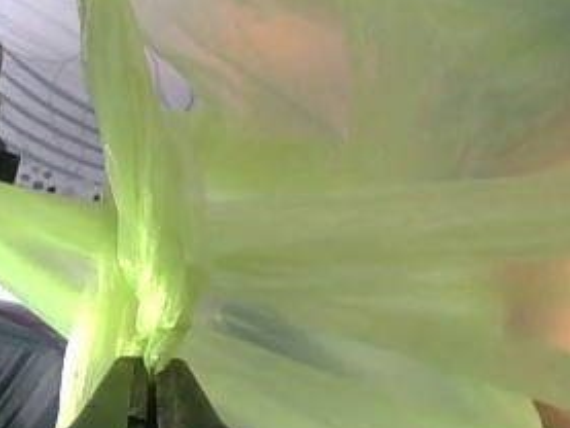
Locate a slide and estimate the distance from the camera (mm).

Not in this picture.

What is the depth value of the point at (258, 297)?

188 mm.

